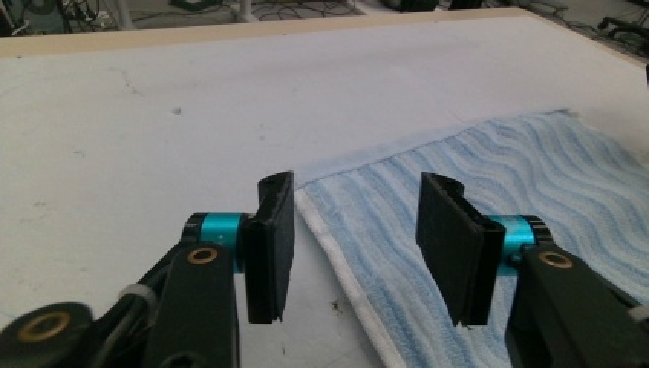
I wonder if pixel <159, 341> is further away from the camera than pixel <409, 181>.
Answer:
No
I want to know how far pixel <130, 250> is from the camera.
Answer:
14.1 centimetres
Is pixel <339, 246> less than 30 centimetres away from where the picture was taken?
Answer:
Yes
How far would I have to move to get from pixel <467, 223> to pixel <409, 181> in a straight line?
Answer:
12.4 centimetres
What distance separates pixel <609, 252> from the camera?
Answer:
18.2 centimetres
